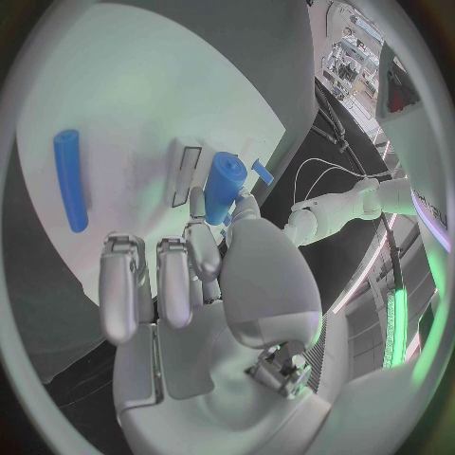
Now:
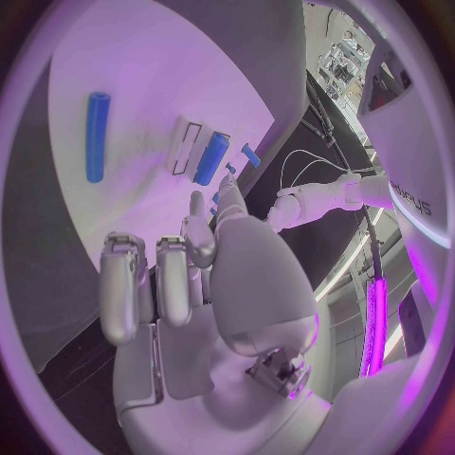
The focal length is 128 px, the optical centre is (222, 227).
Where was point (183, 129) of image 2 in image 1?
[179, 155]
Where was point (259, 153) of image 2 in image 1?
[270, 167]
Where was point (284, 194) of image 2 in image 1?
[299, 208]
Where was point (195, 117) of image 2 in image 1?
[192, 138]
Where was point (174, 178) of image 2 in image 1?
[175, 210]
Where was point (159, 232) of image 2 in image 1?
hidden
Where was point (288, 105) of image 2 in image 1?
[299, 113]
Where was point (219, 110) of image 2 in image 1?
[222, 126]
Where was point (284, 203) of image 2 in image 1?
[300, 218]
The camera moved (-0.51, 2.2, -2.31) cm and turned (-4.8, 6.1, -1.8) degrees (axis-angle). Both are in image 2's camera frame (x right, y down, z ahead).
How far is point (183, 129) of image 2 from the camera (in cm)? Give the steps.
In image 1: (179, 155)
Lens distortion: too large to triangulate
Depth ≈ 11.1 cm
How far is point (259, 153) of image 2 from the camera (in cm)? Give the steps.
In image 1: (270, 167)
Lens distortion: too large to triangulate
Depth ≈ 38.2 cm
